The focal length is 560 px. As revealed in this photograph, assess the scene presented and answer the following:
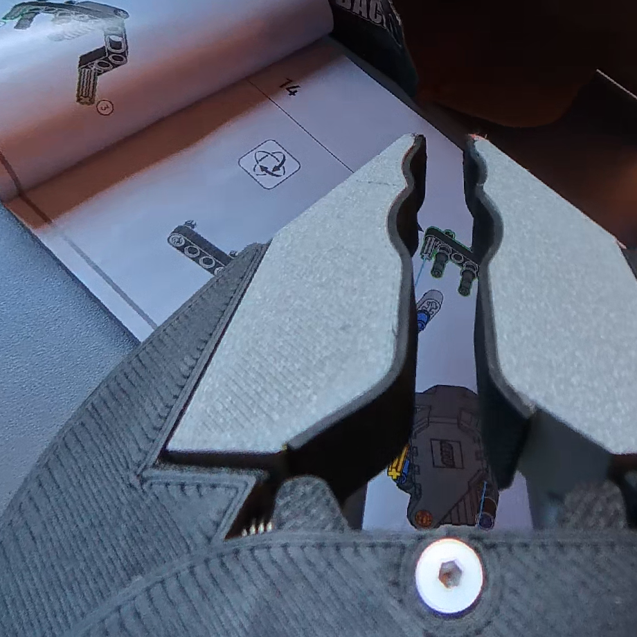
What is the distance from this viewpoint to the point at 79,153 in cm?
18.2

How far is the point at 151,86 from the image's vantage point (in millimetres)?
182

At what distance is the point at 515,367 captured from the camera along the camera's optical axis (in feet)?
0.24

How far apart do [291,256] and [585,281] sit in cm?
4.8

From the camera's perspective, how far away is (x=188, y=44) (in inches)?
7.23

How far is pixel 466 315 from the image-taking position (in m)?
0.18

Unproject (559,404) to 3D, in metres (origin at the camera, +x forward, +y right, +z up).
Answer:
(0.068, 0.030, -0.011)

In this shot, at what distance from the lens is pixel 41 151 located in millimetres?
173

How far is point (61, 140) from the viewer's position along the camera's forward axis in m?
0.17

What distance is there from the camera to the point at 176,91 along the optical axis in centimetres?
18.8

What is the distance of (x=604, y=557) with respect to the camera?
53mm

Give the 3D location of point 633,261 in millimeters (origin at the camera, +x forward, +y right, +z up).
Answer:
(84, 52, 9)

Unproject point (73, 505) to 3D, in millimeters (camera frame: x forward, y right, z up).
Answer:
(72, -24, -18)
